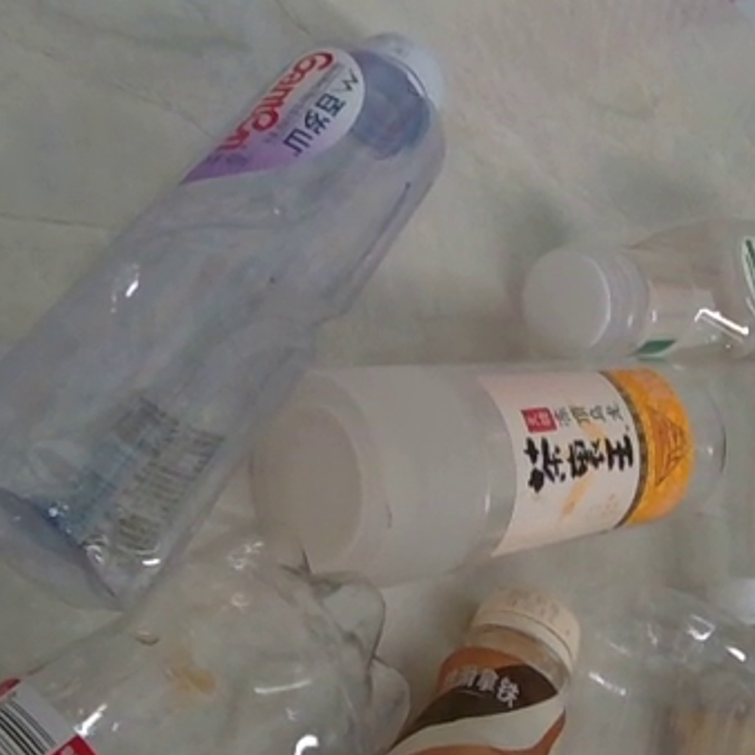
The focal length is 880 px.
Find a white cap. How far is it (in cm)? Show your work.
Position in the image: (526, 611)
Endpoints: (486, 600), (577, 640)
Span in pixels = √((577 − 486)² + (640 − 600)²) = 99 px
True span ≈ 2.9 cm
Depth = focal length × true span ÷ span in pixels = 880 × 2.9 ÷ 99 = 25.8 cm
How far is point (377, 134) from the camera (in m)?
0.243
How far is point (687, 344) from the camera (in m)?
0.330
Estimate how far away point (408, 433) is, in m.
0.209
